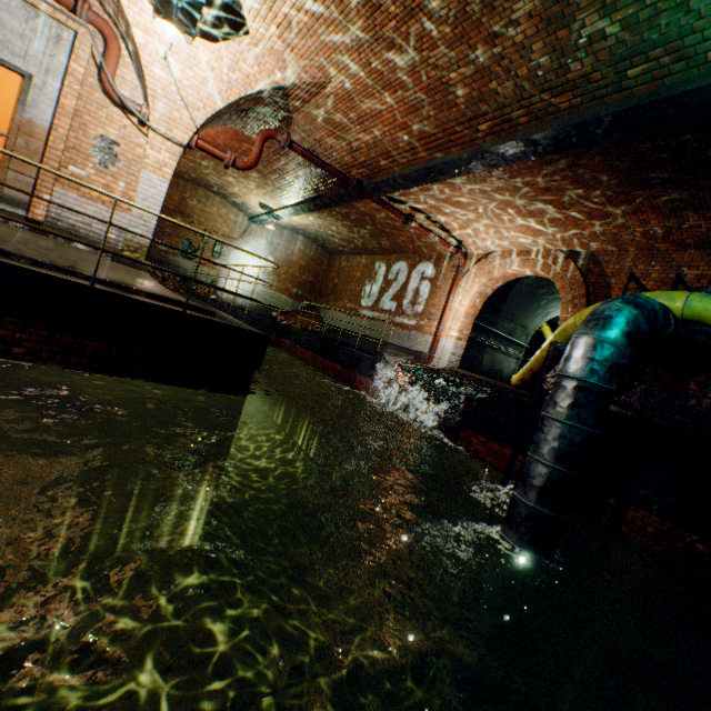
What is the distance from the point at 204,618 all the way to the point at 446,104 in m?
9.53

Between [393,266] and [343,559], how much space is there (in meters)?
11.4

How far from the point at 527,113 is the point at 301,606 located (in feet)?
31.8

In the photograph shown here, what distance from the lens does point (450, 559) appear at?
7891mm

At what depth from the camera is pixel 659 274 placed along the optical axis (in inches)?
312

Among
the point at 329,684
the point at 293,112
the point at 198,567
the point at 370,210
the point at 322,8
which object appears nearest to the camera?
the point at 322,8

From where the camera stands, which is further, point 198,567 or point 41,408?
point 198,567

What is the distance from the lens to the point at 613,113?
4.64m

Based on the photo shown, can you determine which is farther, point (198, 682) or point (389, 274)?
point (389, 274)

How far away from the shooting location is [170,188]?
15.6 metres

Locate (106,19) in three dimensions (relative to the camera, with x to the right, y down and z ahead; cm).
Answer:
(-434, -585, 619)

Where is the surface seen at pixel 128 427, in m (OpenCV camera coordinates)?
(-3.68, 1.16, 5.75)

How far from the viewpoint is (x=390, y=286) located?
15.4 meters

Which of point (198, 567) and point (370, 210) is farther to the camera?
point (370, 210)

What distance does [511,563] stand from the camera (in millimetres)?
4000

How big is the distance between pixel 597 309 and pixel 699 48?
2.85 metres

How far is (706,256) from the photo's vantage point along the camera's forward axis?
7.37 meters

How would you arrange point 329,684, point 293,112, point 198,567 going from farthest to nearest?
point 293,112
point 198,567
point 329,684

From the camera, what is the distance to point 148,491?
20.1ft

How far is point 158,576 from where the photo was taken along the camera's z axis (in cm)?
618

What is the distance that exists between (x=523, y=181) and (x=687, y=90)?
11.6 feet

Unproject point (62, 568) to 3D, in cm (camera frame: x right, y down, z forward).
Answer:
(-454, 330, 552)

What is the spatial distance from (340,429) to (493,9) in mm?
10575
